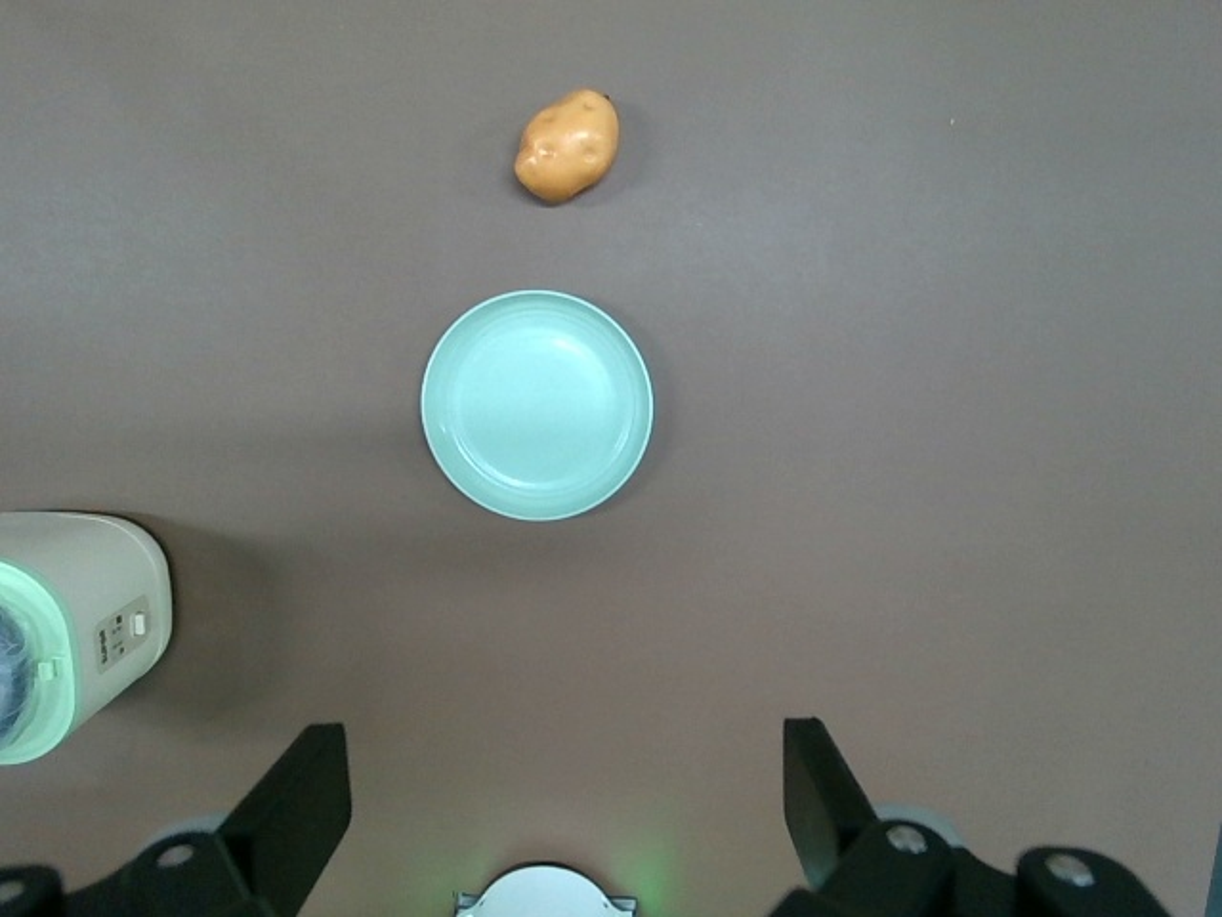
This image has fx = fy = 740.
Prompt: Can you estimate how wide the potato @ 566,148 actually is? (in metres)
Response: 0.091 metres.

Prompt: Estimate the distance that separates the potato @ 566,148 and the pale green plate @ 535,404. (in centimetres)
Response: 21.2 centimetres.

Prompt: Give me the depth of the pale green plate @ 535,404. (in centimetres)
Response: 65.0 centimetres.

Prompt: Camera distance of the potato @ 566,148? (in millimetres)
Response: 566 millimetres.

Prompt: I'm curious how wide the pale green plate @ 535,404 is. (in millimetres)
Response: 201 millimetres.

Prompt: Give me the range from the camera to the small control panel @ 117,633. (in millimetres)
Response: 589 millimetres.

